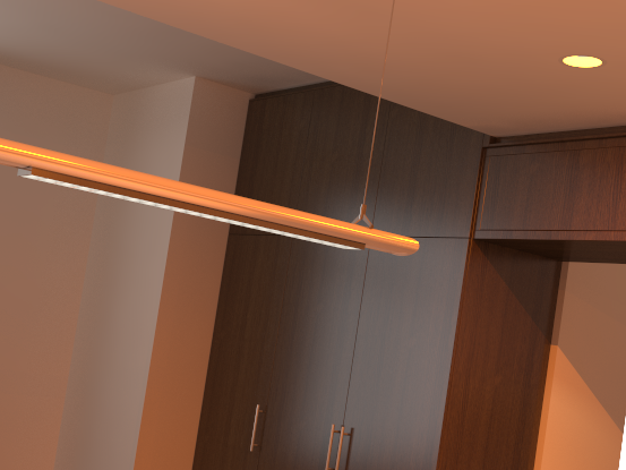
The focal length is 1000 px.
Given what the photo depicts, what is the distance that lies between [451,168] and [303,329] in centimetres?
121

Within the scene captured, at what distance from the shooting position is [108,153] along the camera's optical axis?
6594 millimetres

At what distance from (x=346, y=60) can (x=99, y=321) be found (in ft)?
10.6

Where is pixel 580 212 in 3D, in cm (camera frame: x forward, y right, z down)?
(407, 105, -9)

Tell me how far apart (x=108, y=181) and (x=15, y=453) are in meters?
4.73

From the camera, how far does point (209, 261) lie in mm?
5928

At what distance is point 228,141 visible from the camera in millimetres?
5999

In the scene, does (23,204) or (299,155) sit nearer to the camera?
(299,155)

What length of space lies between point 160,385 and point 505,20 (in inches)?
135

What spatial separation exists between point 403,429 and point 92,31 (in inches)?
101

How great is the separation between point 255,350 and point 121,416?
0.95m

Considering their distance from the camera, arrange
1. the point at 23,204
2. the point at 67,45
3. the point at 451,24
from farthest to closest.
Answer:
1. the point at 23,204
2. the point at 67,45
3. the point at 451,24

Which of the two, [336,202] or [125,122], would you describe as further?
[125,122]

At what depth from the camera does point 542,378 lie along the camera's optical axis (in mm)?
4799

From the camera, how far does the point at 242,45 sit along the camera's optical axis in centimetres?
363

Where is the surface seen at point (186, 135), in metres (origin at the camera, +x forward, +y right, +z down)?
(5.82, -0.74, -0.58)

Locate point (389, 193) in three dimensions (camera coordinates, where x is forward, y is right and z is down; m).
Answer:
(4.94, 0.37, -0.20)

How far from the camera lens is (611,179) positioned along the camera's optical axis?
3984 millimetres

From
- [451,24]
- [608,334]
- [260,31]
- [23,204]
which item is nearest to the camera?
[451,24]

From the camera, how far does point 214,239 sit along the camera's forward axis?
5944 millimetres

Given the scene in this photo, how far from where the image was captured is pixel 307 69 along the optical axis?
12.6 ft

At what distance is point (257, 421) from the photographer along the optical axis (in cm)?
544
